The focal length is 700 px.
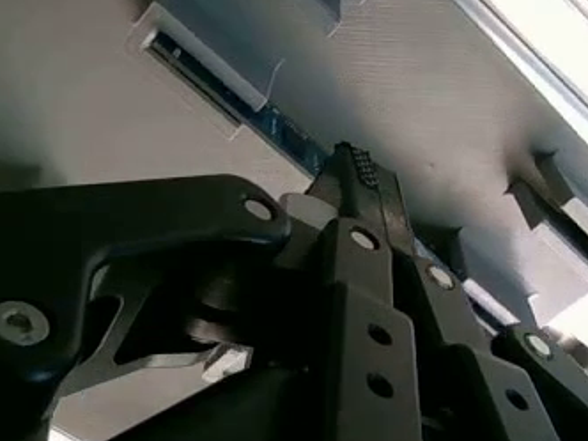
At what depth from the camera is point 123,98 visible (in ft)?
0.655

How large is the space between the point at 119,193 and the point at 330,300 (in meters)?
0.035

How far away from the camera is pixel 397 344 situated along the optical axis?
0.096 m

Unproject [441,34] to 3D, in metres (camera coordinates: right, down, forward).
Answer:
(0.039, -0.049, 0.186)

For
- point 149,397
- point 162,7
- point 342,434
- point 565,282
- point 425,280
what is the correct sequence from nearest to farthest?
point 342,434, point 425,280, point 162,7, point 565,282, point 149,397

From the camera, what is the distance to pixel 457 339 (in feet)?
0.361

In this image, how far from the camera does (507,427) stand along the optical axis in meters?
0.087

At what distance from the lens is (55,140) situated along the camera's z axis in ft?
0.682

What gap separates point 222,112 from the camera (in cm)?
17.5

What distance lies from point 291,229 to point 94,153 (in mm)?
103

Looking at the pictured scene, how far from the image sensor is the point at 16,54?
7.68 inches

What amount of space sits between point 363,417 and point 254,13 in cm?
13.3

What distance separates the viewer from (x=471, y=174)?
0.675 ft

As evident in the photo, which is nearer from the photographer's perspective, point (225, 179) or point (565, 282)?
point (225, 179)

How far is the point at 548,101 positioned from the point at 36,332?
0.528 ft

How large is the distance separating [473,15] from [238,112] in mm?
69

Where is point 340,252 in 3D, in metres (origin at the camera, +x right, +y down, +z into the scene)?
(0.008, 0.005, 0.115)

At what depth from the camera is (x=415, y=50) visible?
189mm

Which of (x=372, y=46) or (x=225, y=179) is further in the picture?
(x=372, y=46)

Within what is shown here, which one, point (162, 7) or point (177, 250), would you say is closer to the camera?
point (177, 250)

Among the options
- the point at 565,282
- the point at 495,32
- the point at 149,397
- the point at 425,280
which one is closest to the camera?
the point at 425,280

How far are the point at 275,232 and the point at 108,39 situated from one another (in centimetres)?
10.3

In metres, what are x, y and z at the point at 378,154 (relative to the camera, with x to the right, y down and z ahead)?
(0.025, -0.019, 0.204)
